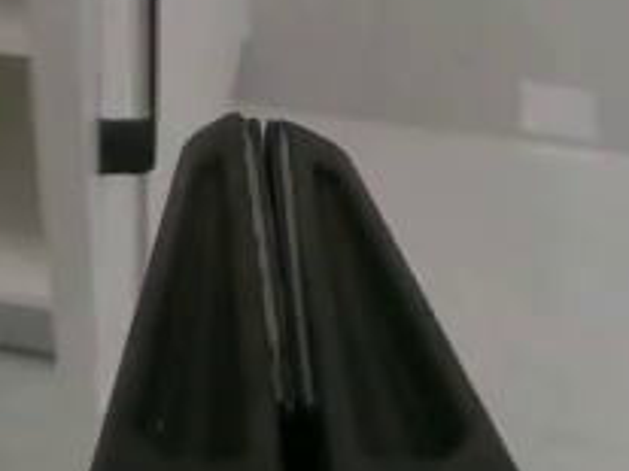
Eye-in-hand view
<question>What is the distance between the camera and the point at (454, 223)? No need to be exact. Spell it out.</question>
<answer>One hundred thirty-three centimetres.</answer>
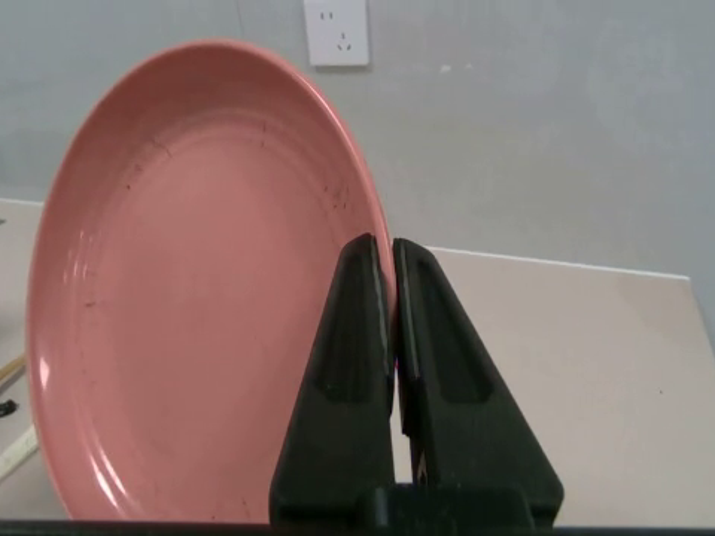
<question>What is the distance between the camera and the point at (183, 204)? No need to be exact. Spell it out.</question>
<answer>Eighteen centimetres.</answer>
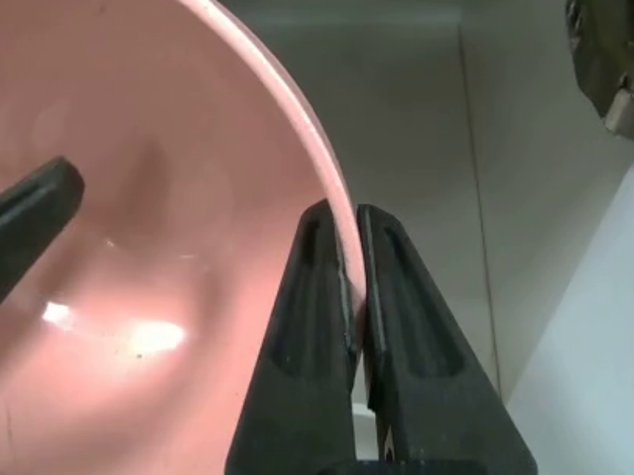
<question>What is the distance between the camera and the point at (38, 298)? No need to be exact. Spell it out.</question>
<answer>Sixteen centimetres.</answer>
